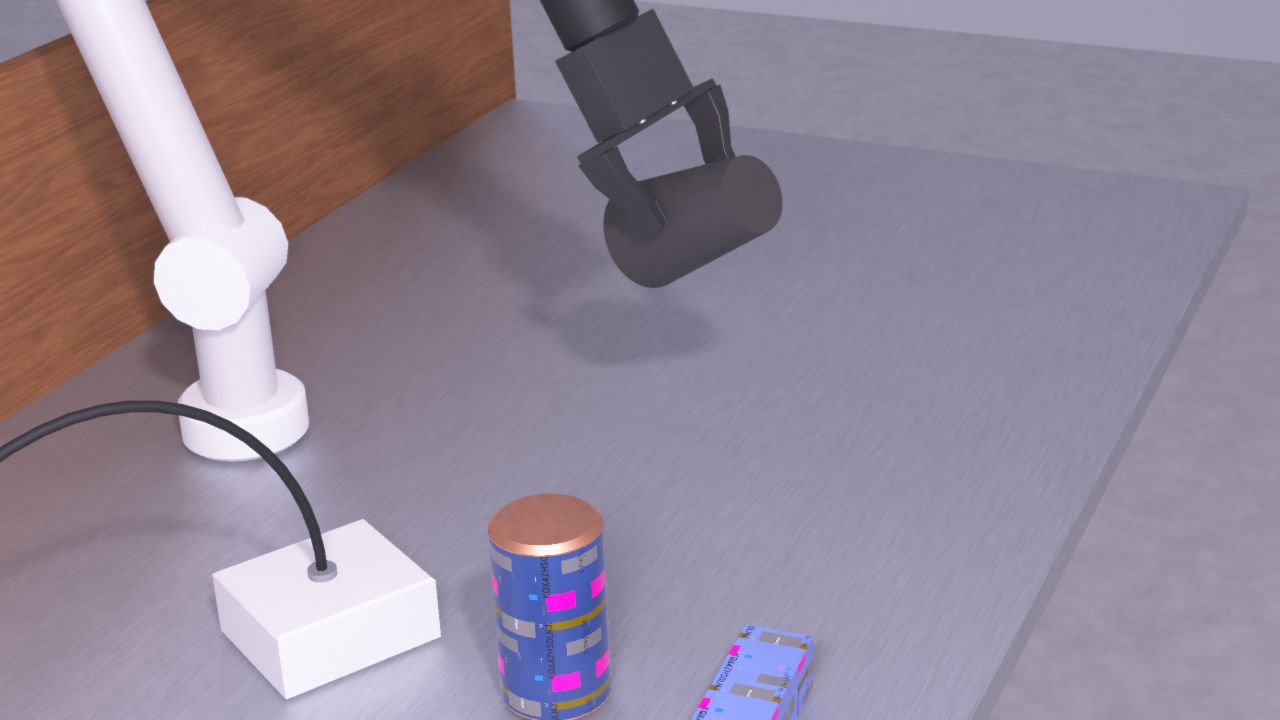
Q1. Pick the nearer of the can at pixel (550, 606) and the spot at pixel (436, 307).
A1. the can at pixel (550, 606)

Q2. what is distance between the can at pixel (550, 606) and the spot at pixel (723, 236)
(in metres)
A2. 0.3 meters

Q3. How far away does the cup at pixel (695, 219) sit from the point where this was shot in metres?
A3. 1.3 meters

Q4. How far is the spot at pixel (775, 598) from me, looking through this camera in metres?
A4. 1.3 meters

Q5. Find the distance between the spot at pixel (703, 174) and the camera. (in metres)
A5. 1.3 meters

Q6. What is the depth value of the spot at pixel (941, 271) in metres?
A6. 1.7 meters

